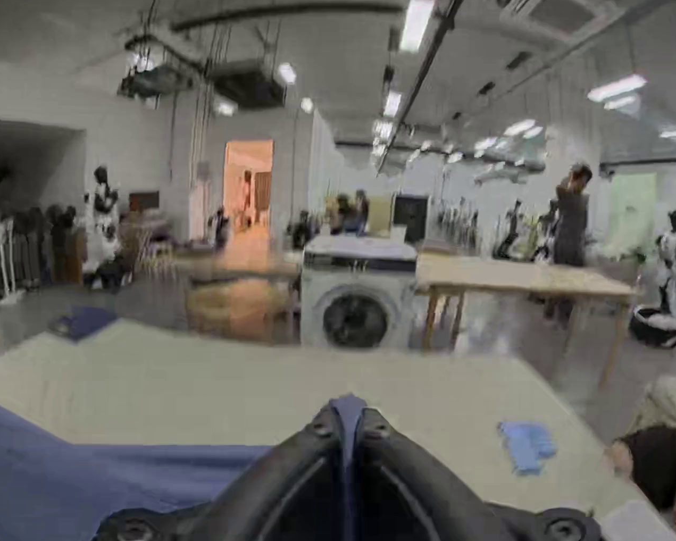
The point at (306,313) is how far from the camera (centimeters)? The distance between the lens and the point at (306,313) is 157.5 cm.
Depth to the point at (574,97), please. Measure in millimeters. Measured from the camera, the point at (574,97) is 4413 mm away.
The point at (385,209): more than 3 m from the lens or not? yep
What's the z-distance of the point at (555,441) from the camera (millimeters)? The point at (555,441) lies at roughly 558 mm from the camera.
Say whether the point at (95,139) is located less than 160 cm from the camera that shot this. nope
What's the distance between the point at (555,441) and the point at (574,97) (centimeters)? The actual distance between the point at (555,441) and the point at (574,97) is close to 719.2 cm.
